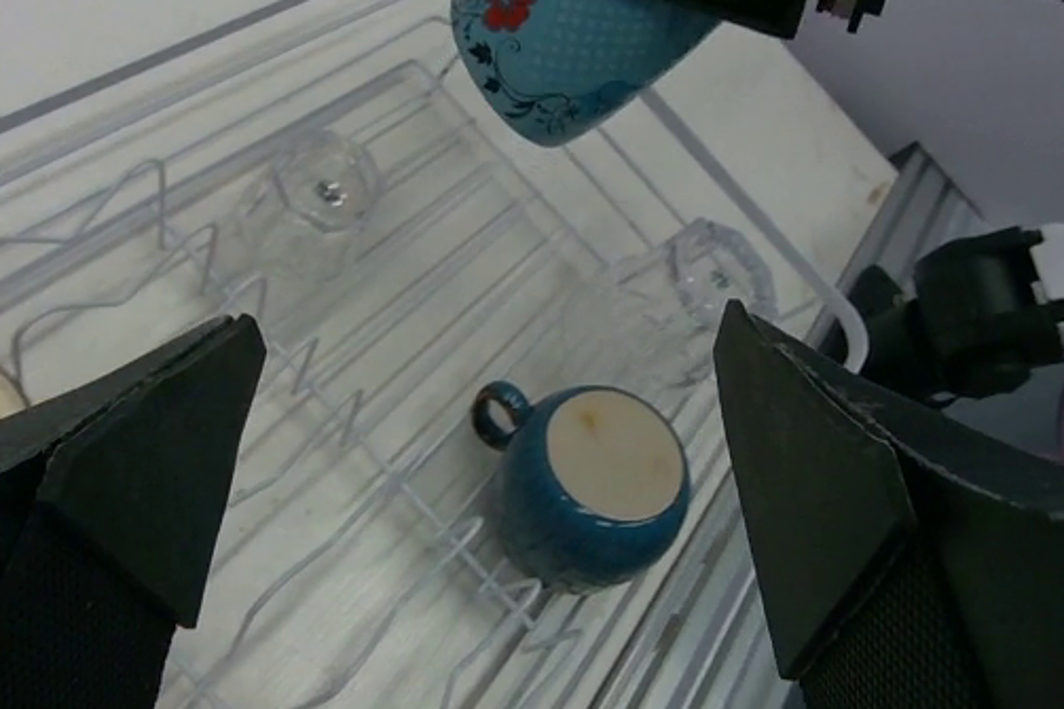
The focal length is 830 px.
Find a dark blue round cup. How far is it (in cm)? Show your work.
Pixel: (586, 513)
Edges: (569, 389), (605, 585)
Apparent size = sqrt((605 - 569)**2 + (585 - 389)**2) = 199 px
Physical size ~ 8.2 cm
Distance from the camera = focal length * physical size / apparent size = 830 * 8.2 / 199 = 34.2 cm
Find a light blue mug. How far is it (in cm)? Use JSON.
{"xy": [559, 47], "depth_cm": 32.3}
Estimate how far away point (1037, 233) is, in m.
0.476
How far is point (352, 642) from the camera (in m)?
0.351
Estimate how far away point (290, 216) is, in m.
0.341
